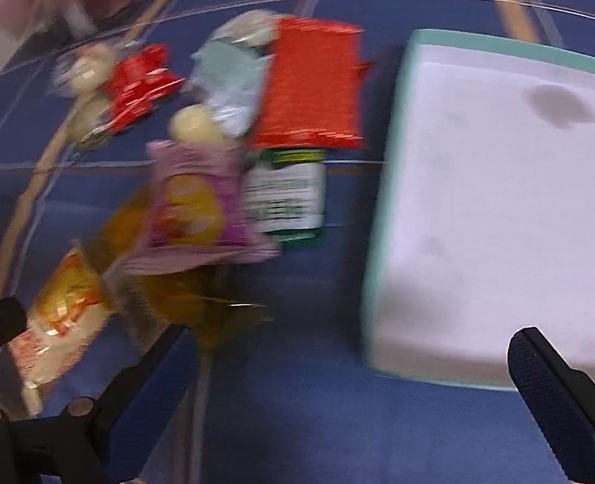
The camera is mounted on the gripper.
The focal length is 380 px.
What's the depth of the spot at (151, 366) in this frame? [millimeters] Somewhere near 83mm.
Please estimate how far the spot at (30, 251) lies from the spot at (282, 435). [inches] Straight line: 9.7in.
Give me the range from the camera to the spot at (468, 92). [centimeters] Approximately 22.3cm.
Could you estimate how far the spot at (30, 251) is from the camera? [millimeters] Around 252mm.
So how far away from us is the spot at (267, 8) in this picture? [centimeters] 33.4cm.
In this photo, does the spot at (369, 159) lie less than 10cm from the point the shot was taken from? Nope.
